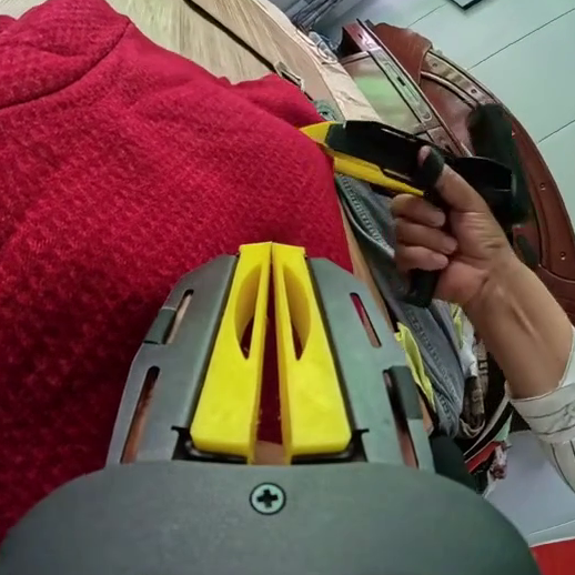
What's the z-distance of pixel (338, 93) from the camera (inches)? roughly 50.6 in
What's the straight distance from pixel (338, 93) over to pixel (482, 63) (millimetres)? roughly 1034 mm
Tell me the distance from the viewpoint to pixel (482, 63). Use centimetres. roughly 135.8 cm
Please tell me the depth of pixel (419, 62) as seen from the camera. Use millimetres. roughly 1542 mm
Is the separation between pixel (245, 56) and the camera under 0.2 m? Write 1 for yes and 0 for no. 0
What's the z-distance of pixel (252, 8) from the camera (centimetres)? roughly 86.2 cm
